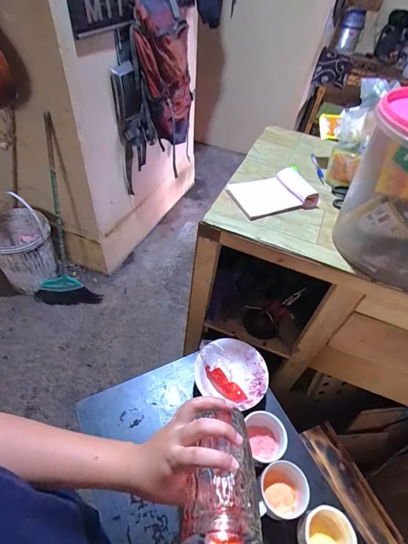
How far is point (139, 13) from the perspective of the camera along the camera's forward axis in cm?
114.3

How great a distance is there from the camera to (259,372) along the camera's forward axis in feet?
2.19

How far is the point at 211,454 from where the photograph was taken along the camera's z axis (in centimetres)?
30.9

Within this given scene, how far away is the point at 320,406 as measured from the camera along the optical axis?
952 mm

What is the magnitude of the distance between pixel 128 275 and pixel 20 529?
1502 mm

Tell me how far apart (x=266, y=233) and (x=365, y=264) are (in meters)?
0.18

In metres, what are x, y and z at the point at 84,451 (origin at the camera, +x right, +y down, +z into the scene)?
(-0.139, 0.209, 0.360)

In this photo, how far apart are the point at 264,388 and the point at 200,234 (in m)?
0.34

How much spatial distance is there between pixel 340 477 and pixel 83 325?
1.24 metres

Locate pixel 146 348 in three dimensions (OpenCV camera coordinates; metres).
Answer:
(-0.269, 0.356, 1.441)

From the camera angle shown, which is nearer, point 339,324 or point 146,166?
point 339,324

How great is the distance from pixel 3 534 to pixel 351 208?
1.968 ft

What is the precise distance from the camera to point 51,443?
1.193 feet

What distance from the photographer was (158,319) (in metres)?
1.56

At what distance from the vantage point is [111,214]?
158.0cm

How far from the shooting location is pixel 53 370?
1362 mm

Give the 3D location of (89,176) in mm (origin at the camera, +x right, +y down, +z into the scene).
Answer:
(-523, -434, 1406)

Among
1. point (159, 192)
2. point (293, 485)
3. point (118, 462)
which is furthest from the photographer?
point (159, 192)

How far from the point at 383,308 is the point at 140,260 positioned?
4.633ft

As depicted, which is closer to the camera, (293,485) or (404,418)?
(293,485)

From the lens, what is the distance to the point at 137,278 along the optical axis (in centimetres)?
172.4

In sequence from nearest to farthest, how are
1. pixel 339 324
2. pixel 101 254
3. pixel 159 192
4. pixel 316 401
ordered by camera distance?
pixel 339 324 < pixel 316 401 < pixel 101 254 < pixel 159 192

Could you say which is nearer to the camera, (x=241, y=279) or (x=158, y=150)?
(x=241, y=279)
